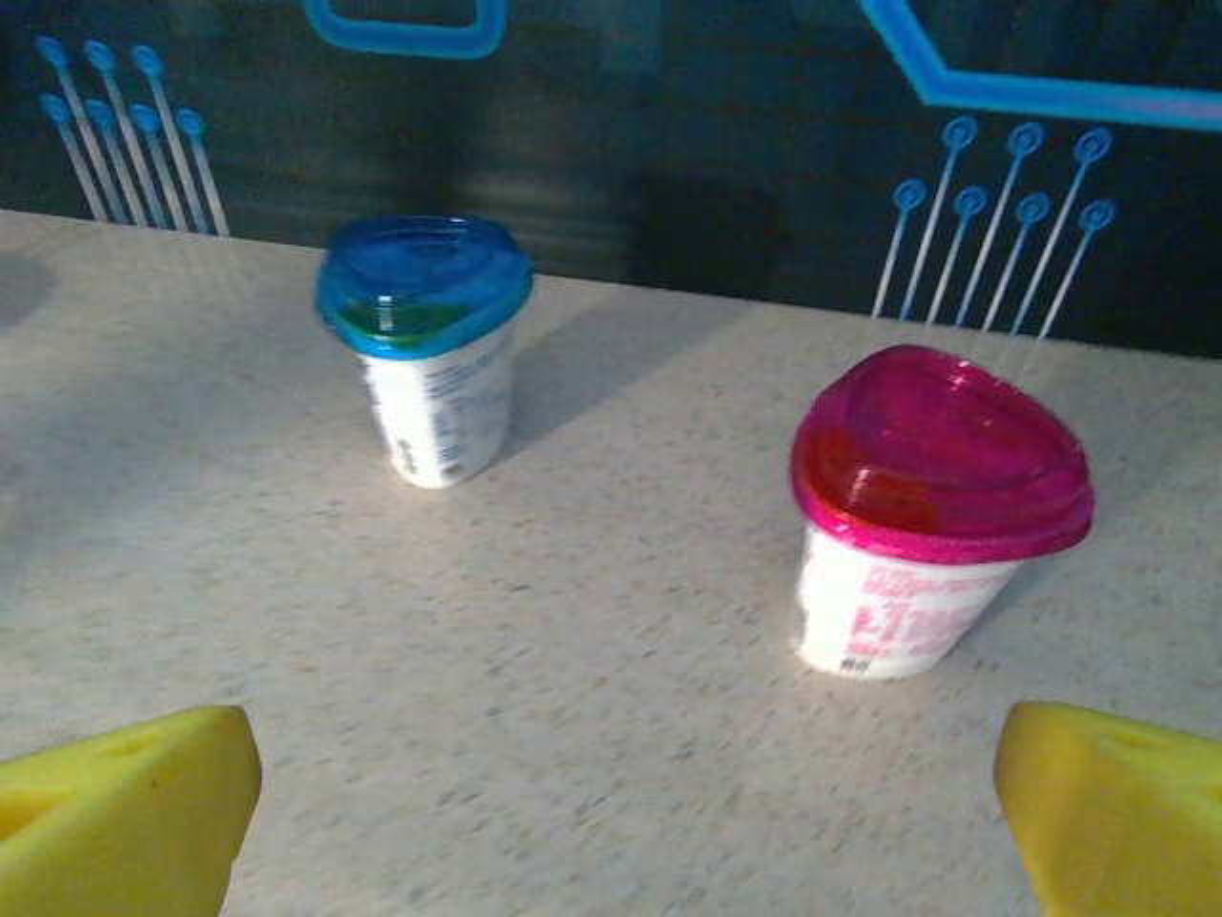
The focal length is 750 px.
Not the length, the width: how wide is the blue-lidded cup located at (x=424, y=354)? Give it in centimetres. ~8.2 centimetres.
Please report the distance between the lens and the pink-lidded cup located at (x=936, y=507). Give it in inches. ~9.0 inches.
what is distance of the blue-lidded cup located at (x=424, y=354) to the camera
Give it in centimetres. ~30.7 centimetres.
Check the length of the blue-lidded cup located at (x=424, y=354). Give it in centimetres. ~12.4 centimetres.
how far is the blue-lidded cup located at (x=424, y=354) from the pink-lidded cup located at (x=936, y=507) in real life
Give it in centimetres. ~20.2 centimetres.
